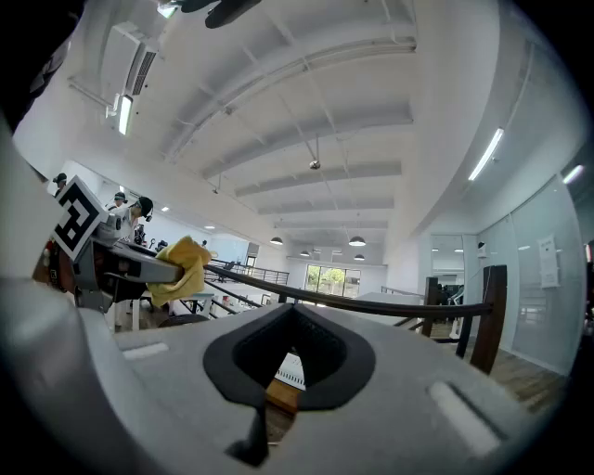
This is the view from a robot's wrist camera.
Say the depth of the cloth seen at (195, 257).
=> 0.6 feet
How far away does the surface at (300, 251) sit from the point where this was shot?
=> 22.6 feet
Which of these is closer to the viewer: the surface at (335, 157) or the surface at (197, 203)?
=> The surface at (335, 157)
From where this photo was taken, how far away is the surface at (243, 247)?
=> 19.8 feet
